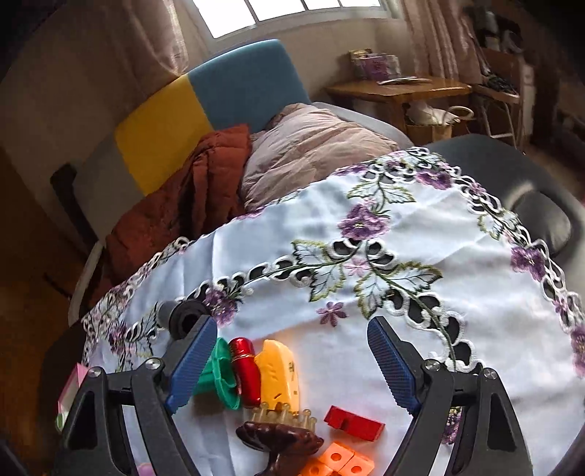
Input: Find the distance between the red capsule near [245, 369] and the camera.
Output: 18.0 cm
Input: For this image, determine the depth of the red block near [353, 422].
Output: 12.1 cm
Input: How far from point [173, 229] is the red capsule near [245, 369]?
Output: 49.5 cm
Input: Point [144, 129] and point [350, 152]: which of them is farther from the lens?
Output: point [144, 129]
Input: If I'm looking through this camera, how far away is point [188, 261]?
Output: 34.6 cm
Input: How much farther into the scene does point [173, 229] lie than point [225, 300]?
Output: 27.9 cm
